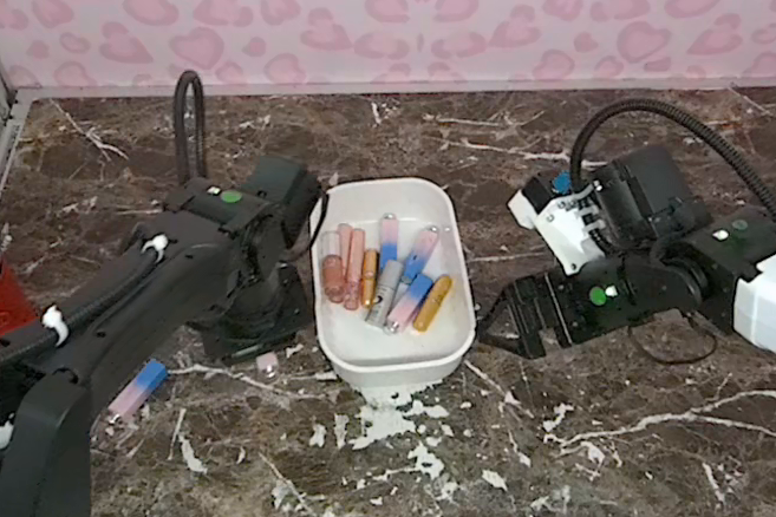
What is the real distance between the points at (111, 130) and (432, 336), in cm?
53.1
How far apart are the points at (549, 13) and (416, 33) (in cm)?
18.2
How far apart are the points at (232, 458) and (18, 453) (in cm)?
47.3
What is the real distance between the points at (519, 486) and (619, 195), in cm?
35.8
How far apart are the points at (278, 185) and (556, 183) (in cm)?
24.3
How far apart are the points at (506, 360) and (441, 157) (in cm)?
30.0
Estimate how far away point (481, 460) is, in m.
0.898
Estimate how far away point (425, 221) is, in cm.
107.2
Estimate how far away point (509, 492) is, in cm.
88.1
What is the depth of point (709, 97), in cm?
123.0
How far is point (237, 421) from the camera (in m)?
0.929
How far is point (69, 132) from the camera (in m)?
1.197
